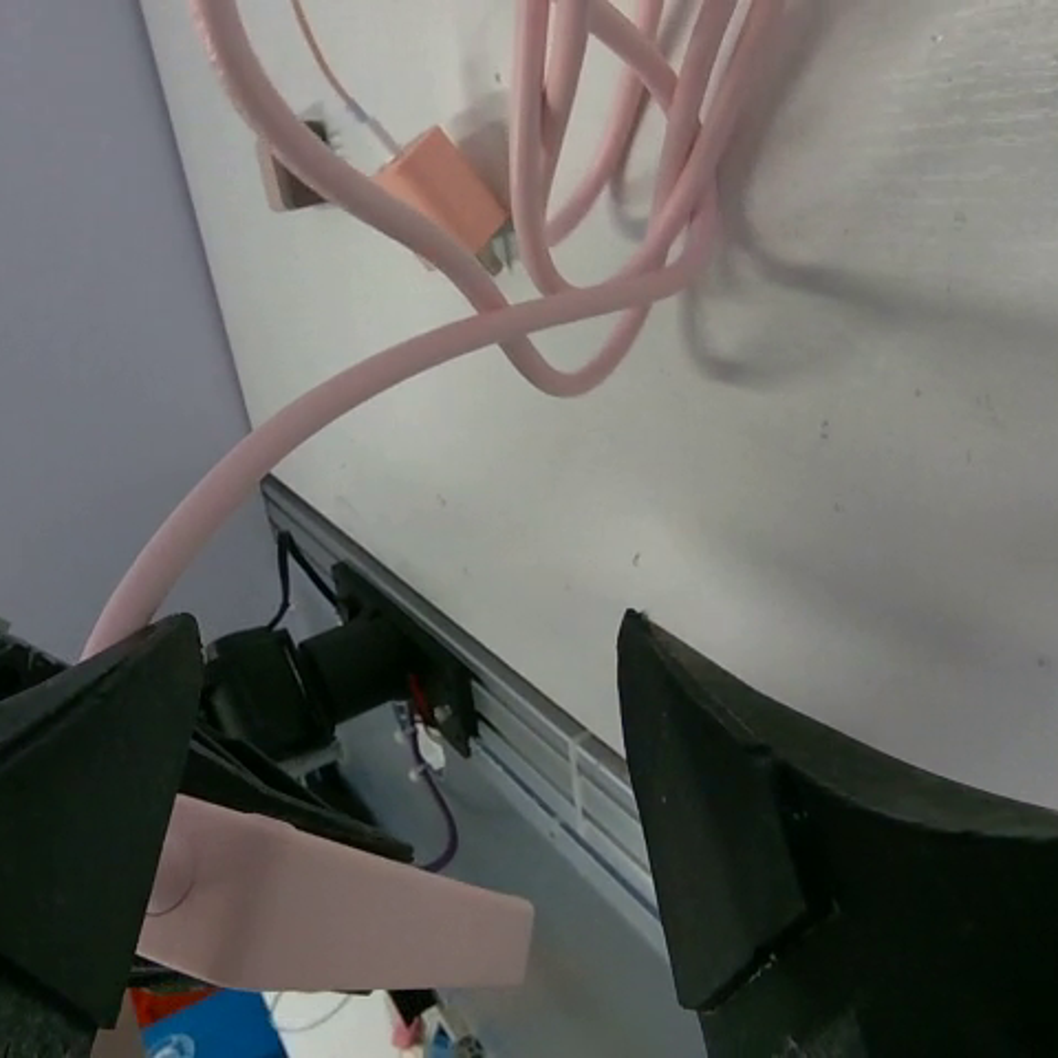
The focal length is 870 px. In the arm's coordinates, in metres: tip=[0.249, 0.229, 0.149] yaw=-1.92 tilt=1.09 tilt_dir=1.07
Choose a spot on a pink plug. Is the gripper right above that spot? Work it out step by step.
Pink plug: pixel (441, 197)
Spot straight below the gripper: (950, 417)
Offset right in the picture ~ -0.184 m
Offset up in the picture ~ -0.007 m (measured in the arm's xy plane; from this camera angle, the point appears above the landing spot)
Picture right, in the arm's axes = (cos(yaw), sin(yaw)) = (cos(-1.92), sin(-1.92)) = (-0.342, -0.940)
Picture up, in the arm's axes = (-sin(yaw), cos(yaw)) = (0.940, -0.342)
Move = offset right * picture right + offset up * picture up = -0.184 * (-0.342, -0.940) + (-0.007) * (0.940, -0.342) = (0.056, 0.175) m
Goal = tip + move = (0.249, 0.229) + (0.056, 0.175) = (0.305, 0.404) m
Distance to move = sqrt(0.056**2 + 0.175**2) = 0.184 m
Lined up (within 0.02 m)? 0.184 >= 0.02, so no
